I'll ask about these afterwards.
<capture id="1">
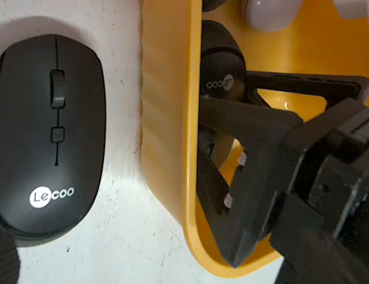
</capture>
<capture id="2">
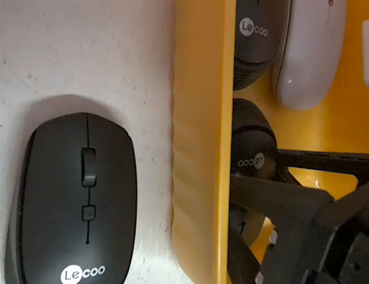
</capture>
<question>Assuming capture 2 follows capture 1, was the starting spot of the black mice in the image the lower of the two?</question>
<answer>No</answer>
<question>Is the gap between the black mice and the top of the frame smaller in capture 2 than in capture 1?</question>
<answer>No</answer>
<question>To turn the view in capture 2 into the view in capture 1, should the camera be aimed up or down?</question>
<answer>Down</answer>
